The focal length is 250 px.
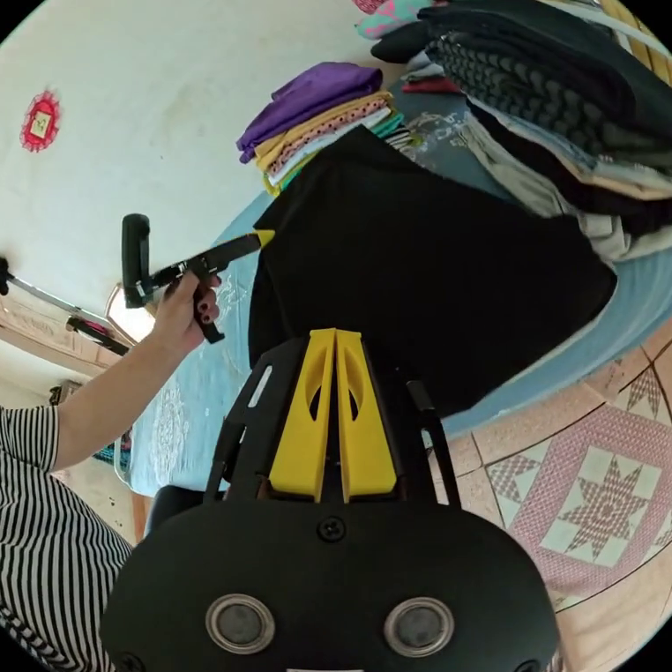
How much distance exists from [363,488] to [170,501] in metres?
1.09

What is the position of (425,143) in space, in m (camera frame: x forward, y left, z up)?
(0.479, -0.220, 0.473)

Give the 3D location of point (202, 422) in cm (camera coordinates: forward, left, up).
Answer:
(71.0, 43.6, -28.1)

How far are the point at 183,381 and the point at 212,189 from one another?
911 millimetres

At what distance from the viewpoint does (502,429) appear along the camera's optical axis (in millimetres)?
831

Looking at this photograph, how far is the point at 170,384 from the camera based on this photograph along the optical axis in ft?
3.28

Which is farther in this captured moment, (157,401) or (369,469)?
(157,401)

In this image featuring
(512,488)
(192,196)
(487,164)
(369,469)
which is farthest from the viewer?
(192,196)

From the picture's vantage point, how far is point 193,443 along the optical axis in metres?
0.70

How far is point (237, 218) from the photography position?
3.838 ft

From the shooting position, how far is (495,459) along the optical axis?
0.80 meters

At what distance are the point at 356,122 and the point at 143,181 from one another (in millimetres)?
1035

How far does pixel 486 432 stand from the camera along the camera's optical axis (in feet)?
2.81

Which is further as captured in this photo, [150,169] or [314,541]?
[150,169]

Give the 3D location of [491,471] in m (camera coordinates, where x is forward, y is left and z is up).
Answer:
(0.791, -0.628, -0.541)

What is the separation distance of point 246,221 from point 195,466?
1.05 metres

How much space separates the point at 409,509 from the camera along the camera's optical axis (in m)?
0.05

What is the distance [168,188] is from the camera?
35.31 inches

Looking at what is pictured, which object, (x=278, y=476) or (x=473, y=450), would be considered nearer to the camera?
(x=278, y=476)

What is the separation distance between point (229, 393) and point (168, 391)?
60.4cm

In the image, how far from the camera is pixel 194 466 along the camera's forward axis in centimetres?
66.1

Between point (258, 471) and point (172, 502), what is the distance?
42.26 inches

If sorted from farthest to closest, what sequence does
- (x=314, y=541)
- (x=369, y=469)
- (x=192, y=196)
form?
(x=192, y=196) > (x=369, y=469) > (x=314, y=541)
